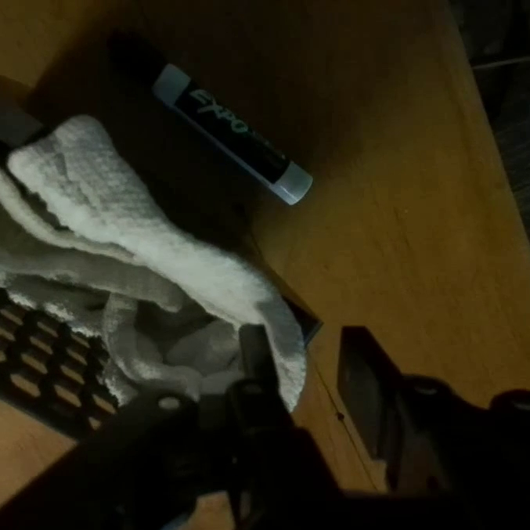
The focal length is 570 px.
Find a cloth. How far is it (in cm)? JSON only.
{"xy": [52, 261], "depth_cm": 20.4}
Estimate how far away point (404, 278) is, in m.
0.333
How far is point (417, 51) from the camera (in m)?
0.299
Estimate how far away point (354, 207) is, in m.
0.318
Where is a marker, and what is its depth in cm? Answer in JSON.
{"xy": [139, 59], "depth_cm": 27.2}
